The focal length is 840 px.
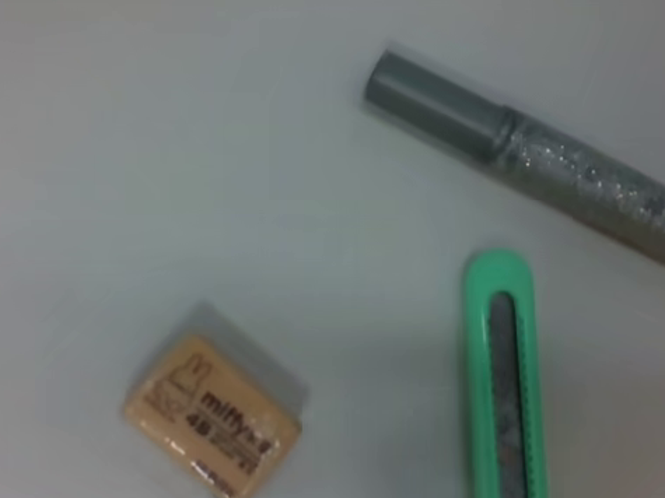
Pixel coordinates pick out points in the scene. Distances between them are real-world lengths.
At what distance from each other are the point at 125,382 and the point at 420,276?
0.069 meters

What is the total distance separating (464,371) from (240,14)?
9.5 centimetres

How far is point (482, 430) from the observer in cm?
18.2

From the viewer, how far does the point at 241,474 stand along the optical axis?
0.169 meters

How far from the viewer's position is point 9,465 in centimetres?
17.1

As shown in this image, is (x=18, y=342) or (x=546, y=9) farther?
(x=546, y=9)

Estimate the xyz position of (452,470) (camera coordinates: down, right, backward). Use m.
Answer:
(0.049, 0.027, -0.189)

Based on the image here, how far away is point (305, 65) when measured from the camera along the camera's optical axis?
7.64 inches

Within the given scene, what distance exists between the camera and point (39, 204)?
0.588 ft

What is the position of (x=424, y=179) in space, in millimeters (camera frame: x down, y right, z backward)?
(-16, 21, -196)

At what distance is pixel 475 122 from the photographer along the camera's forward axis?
18.8 centimetres

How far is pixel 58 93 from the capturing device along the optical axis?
183 millimetres

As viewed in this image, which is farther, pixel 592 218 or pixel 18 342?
pixel 592 218

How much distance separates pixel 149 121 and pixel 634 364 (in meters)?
0.124

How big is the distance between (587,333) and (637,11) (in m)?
0.080

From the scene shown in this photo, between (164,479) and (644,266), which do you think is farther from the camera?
(644,266)

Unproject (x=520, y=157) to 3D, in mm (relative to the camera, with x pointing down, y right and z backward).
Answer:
(-20, 42, -190)

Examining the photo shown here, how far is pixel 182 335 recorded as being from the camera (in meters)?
0.181

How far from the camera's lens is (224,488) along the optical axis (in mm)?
168

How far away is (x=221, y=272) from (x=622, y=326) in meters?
0.094

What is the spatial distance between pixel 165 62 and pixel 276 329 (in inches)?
2.52
